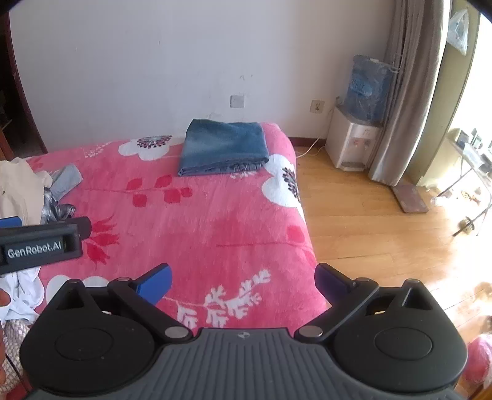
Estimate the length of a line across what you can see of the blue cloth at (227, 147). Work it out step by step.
Actual size ≈ 23.0 cm
Edges: (183, 147), (266, 147)
Size in the image = 266 - 183 = 83 px
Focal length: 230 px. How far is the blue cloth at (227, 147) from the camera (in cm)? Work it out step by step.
Depth = focal length × actual size / size in the image = 230 × 23.0 / 83 = 63.7 cm
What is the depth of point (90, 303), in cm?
6.2
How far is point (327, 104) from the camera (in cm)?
124.4
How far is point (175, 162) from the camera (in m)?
0.568
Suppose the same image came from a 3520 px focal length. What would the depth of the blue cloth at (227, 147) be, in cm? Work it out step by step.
Depth = focal length × actual size / size in the image = 3520 × 23.0 / 83 = 975.4 cm
